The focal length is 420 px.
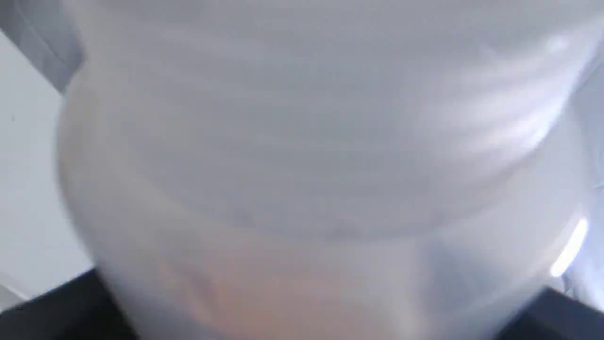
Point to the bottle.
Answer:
[302, 142]

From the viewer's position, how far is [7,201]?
290 mm

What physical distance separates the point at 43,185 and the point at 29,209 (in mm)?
24

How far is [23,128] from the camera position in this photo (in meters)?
0.321

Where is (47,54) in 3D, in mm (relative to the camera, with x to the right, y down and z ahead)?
(-223, -93, 373)

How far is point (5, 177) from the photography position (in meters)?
0.293

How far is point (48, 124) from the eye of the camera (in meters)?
0.345

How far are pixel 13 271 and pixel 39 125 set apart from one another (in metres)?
0.120

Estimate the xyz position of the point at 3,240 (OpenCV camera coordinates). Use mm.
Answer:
(-196, 53, 276)

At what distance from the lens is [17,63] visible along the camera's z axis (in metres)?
0.337

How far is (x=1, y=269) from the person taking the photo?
265 millimetres

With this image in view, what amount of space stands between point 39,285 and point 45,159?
98mm

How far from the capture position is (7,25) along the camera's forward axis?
341 mm

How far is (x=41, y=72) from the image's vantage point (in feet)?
1.174
